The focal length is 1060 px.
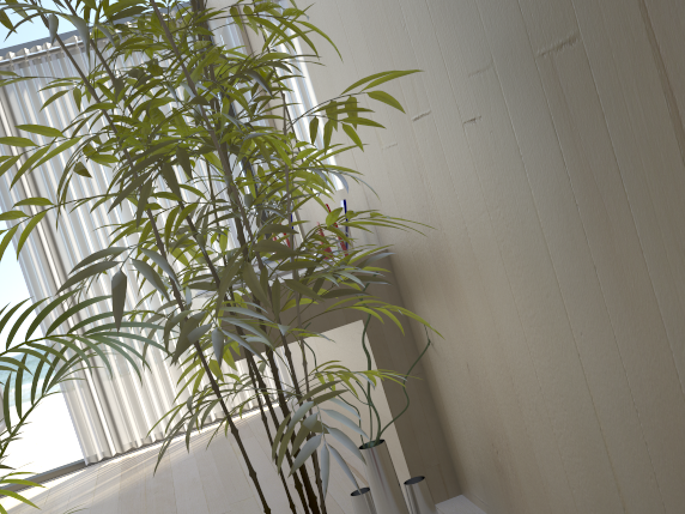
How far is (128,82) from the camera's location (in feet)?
6.86

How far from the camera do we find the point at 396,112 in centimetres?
256

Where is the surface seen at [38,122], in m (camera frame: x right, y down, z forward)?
(-1.52, -0.67, 5.39)

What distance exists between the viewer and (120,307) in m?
1.60

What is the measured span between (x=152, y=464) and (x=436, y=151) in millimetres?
3180

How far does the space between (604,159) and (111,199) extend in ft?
13.7

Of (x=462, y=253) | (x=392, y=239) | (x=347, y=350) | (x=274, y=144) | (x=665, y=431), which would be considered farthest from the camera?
(x=347, y=350)

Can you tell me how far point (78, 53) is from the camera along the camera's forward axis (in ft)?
17.6

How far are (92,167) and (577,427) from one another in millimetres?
3917

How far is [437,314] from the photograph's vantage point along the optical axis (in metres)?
2.79

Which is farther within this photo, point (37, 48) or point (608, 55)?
point (37, 48)

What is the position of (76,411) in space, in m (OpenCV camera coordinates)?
(-1.34, 0.78, 5.40)

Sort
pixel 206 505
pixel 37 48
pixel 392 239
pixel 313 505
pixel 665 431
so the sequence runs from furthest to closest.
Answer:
pixel 37 48 > pixel 206 505 > pixel 392 239 > pixel 313 505 > pixel 665 431

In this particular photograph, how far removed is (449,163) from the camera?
228cm

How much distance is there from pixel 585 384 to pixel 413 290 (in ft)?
3.61

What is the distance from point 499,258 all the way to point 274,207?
536 millimetres

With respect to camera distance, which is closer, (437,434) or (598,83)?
(598,83)

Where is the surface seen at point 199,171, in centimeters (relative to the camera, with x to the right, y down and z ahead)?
(-73, -44, 549)

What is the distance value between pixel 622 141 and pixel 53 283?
4.31 m

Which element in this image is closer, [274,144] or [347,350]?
[274,144]

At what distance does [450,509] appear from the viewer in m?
3.07

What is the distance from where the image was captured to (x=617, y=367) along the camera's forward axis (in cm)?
173

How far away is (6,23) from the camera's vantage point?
2.05 metres
